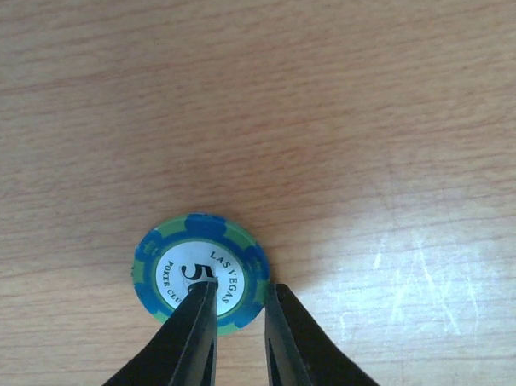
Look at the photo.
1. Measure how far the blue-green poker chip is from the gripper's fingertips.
0.021 metres
